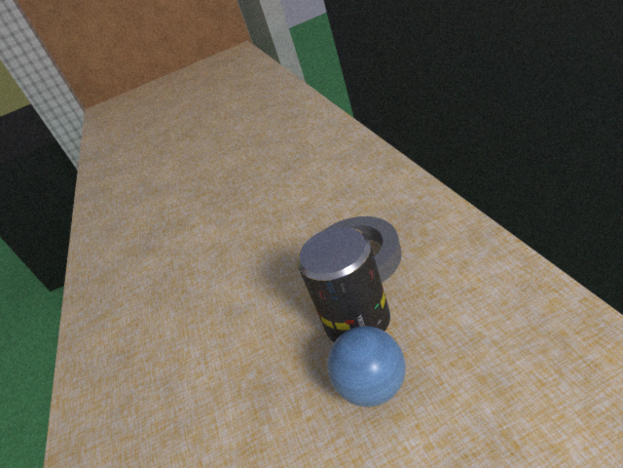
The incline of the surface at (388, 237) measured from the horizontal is 0°.
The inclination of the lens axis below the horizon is 37°.
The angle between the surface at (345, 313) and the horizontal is 90°.
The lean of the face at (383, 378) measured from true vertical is 26°.
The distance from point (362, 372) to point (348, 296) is 7.5 centimetres.
